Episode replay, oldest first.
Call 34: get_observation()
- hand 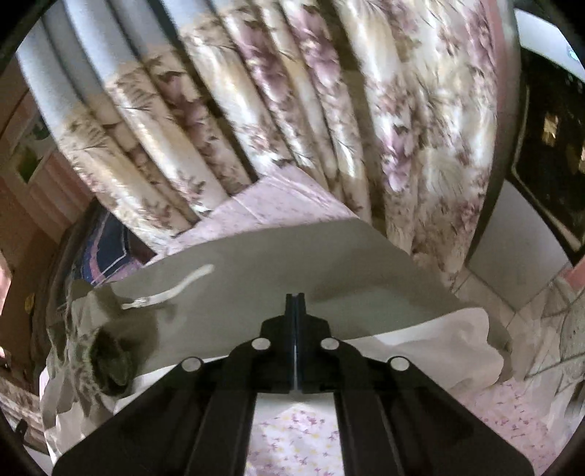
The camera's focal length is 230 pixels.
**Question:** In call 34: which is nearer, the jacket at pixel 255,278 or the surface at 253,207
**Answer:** The jacket at pixel 255,278.

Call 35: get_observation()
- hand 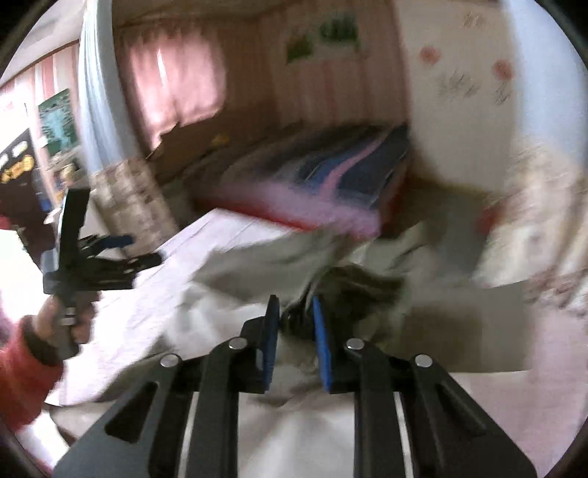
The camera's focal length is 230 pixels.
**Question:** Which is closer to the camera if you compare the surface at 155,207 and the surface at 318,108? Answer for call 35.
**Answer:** The surface at 155,207.

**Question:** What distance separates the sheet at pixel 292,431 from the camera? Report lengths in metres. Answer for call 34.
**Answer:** 0.114 m.

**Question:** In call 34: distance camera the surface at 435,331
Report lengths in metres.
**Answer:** 0.115 m.

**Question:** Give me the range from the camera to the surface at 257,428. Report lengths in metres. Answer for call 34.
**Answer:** 0.121 m.

